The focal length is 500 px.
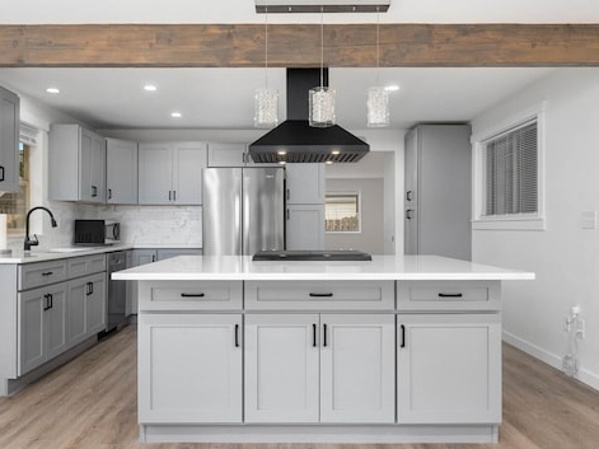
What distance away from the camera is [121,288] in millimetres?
5360

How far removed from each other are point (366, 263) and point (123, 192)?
377cm

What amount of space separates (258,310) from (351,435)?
2.66 feet

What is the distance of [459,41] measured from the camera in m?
3.08

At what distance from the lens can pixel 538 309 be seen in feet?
14.1

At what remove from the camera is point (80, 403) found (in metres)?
3.10

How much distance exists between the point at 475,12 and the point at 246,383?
2.45m

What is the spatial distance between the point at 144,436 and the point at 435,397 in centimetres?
152

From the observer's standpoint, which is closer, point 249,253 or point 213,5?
point 213,5

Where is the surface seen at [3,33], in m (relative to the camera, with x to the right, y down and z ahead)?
(-1.82, -1.17, 2.99)

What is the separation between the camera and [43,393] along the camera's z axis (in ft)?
10.8

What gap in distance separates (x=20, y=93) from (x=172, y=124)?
1697 mm

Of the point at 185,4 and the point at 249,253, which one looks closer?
the point at 185,4

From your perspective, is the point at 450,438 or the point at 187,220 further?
the point at 187,220

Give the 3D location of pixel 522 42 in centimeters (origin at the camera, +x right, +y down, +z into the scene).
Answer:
(136, -111, 309)

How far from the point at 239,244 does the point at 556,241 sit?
3.06 meters

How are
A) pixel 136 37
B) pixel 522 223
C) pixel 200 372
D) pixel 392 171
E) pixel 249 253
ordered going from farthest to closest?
pixel 392 171 > pixel 249 253 > pixel 522 223 > pixel 136 37 > pixel 200 372

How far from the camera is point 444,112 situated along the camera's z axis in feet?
17.5

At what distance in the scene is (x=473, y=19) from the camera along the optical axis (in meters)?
3.02

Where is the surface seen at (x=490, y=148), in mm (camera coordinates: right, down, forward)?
(2078, -832, 5488)

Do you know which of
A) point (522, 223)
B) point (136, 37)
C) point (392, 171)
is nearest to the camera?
point (136, 37)

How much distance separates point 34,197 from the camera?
4735 mm

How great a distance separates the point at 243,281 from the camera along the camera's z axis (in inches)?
100
